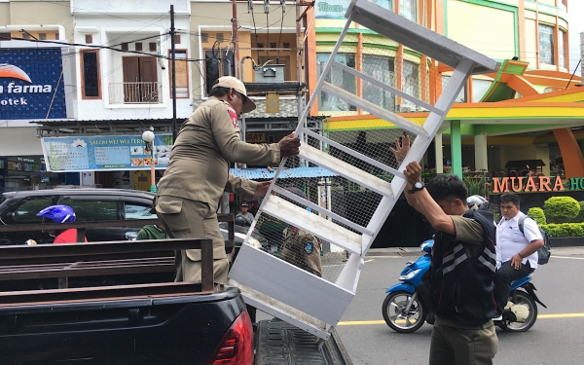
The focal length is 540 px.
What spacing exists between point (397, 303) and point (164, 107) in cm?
1201

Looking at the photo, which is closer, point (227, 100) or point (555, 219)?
point (227, 100)

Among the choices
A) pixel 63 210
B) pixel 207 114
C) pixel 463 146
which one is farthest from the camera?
pixel 463 146

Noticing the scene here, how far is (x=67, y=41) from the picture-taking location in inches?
644

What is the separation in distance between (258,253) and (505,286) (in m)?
1.63

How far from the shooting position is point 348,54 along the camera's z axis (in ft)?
13.4

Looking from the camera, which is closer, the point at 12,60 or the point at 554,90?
the point at 12,60

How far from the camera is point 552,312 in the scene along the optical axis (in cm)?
687

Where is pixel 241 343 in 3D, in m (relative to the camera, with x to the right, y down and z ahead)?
(-0.19, 0.61, 2.06)

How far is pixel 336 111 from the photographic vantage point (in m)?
16.3

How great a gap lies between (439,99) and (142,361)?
232cm

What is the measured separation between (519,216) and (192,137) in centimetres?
428

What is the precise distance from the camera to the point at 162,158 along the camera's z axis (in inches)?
609

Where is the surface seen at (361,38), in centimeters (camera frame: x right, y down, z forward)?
(54, -113, 424)

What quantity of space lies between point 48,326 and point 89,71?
1591 centimetres

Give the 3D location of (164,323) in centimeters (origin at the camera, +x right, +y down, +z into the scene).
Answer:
(-46, 51, 196)

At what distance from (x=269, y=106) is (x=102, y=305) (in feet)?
41.5

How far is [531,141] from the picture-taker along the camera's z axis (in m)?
25.5

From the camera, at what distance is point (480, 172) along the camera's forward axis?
1761cm

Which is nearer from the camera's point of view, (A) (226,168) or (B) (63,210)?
(A) (226,168)

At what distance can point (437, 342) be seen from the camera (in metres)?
3.19

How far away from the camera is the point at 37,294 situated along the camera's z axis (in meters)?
2.01

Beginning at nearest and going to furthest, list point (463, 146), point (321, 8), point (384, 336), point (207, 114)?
point (207, 114), point (384, 336), point (321, 8), point (463, 146)
